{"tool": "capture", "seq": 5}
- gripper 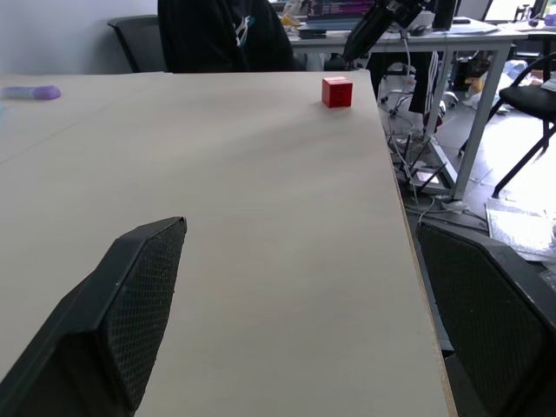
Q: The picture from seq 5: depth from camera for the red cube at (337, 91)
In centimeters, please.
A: about 45.8 centimetres
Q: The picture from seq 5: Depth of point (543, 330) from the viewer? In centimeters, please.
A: about 5.9 centimetres
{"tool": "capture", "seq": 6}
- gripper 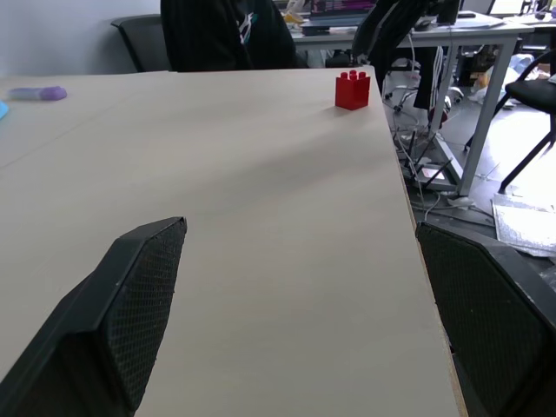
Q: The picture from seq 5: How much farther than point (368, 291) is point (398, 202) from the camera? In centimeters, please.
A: about 7.5 centimetres
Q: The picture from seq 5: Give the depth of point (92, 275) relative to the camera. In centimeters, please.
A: about 6.7 centimetres
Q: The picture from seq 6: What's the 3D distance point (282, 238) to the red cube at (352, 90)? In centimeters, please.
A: about 27.7 centimetres
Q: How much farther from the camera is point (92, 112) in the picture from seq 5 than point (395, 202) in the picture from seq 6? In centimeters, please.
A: 27.1 centimetres
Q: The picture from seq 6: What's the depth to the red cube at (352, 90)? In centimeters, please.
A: about 42.9 centimetres
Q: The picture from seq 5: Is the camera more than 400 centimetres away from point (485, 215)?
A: no
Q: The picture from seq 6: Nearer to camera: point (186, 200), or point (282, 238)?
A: point (282, 238)
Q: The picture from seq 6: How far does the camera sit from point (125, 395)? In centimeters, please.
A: about 6.4 centimetres
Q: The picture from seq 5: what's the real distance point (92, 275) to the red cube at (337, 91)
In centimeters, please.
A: about 44.2 centimetres
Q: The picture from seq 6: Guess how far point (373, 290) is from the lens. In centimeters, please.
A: about 18.4 centimetres
